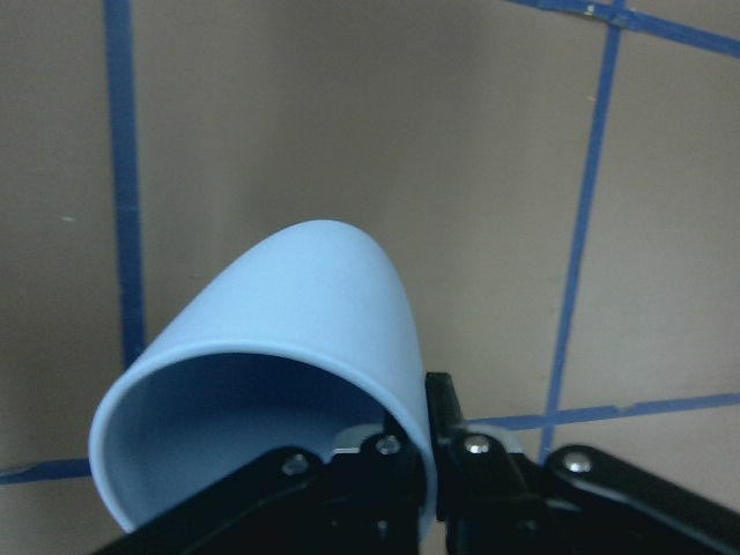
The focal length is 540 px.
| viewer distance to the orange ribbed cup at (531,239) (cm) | No orange ribbed cup in view. |
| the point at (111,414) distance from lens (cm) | 12.7 |
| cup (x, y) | (290,346) |
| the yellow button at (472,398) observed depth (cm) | No yellow button in view. |
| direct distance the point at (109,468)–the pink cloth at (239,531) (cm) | No pink cloth in view. |
